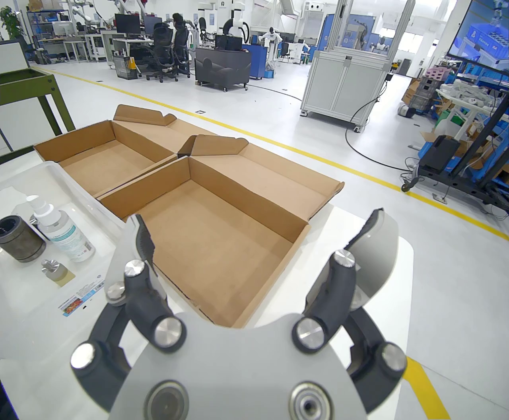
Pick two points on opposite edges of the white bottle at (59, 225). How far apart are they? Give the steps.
Actual size ≈ 4.3 cm
Edges: (47, 238), (69, 216)
Size in the image = √((69 − 47)² + (238 − 216)²) = 31 px
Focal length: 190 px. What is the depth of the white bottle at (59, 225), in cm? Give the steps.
Depth = focal length × actual size / size in the image = 190 × 4.3 / 31 = 26.4 cm
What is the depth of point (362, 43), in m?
2.262
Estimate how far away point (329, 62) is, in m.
2.375
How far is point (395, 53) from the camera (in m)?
2.008
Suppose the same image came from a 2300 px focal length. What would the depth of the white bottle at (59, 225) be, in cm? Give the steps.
Depth = focal length × actual size / size in the image = 2300 × 4.3 / 31 = 319.0 cm
